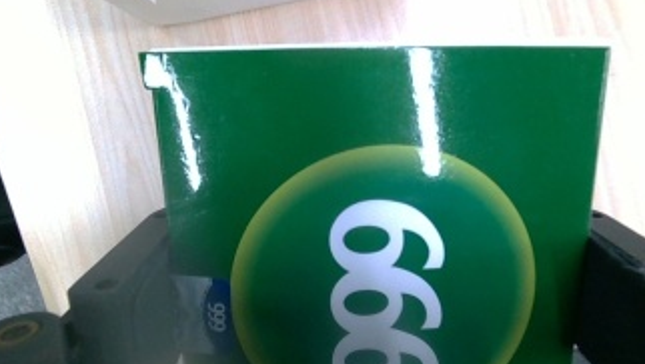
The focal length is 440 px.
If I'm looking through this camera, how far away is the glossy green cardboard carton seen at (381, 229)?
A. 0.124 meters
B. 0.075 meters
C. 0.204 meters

B

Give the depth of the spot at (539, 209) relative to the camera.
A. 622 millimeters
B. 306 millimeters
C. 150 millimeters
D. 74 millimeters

D

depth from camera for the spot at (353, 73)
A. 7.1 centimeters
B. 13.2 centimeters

A

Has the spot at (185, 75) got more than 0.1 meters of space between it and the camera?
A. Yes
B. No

B

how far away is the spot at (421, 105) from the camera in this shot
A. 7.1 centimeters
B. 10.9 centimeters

A

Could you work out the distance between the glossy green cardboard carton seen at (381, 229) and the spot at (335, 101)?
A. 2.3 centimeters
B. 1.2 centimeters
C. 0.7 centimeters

A

